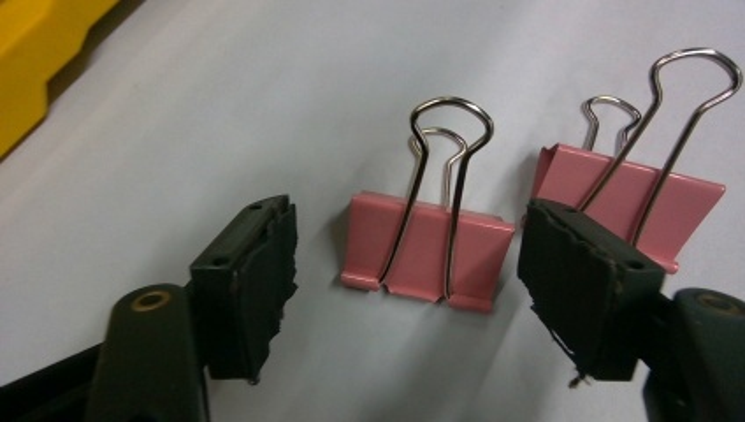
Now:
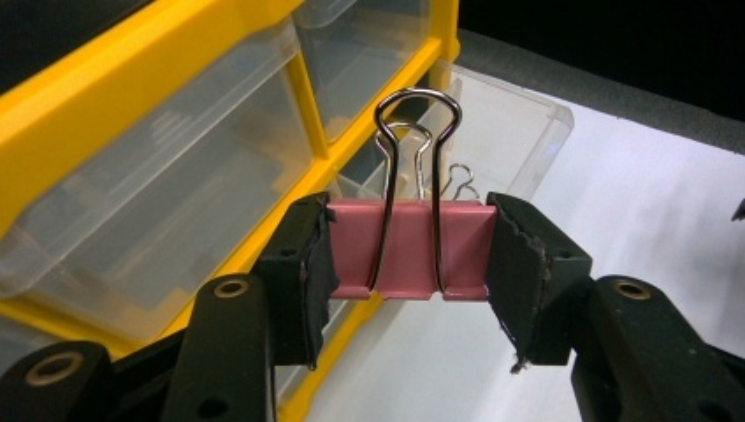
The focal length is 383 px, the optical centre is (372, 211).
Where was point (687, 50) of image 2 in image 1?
out of view
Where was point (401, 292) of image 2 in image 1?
moved
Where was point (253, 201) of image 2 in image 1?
out of view
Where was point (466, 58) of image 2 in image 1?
out of view
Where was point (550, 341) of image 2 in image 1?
on the gripper
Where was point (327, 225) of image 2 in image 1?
on the gripper
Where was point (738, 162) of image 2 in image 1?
out of view
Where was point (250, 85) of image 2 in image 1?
out of view
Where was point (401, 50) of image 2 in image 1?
out of view
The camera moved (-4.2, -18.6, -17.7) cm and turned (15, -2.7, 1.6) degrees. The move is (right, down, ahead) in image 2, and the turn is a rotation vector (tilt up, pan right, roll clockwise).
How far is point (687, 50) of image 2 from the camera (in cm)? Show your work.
Match in image 1: out of view, so can't triangulate
Estimated depth ~ 106.7 cm
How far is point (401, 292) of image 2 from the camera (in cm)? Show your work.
Match in image 1: it moved, so can't triangulate
Estimated depth ~ 10.6 cm
